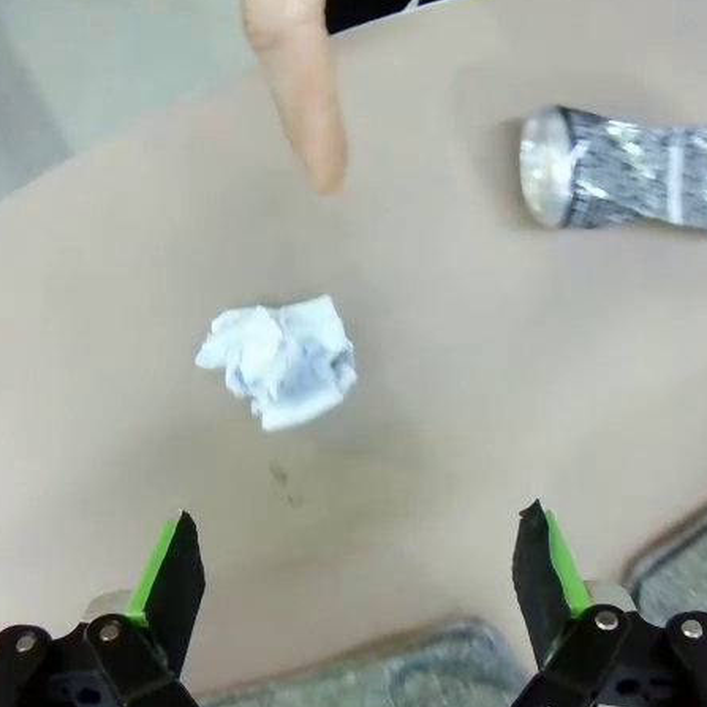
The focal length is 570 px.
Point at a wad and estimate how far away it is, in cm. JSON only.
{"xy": [279, 362], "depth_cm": 22.3}
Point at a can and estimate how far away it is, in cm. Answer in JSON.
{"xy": [644, 171], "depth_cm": 18.6}
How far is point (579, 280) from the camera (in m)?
0.24
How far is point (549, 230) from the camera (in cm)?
23.7
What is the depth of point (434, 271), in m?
0.24
